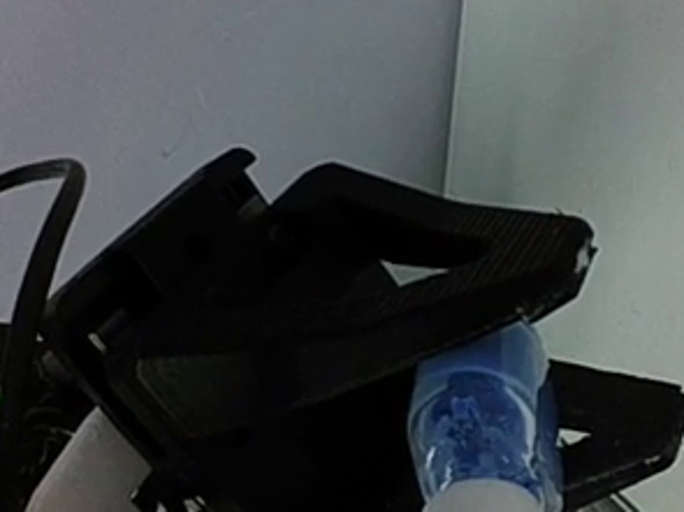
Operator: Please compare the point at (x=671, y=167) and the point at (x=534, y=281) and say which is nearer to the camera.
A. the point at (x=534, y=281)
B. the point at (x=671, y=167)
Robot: A. the point at (x=534, y=281)
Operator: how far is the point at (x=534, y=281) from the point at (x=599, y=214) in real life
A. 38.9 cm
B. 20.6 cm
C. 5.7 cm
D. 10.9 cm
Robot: A. 38.9 cm
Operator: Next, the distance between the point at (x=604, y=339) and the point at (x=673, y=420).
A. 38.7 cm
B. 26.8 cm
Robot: A. 38.7 cm
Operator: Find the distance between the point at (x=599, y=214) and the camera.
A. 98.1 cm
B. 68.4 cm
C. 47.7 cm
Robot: C. 47.7 cm
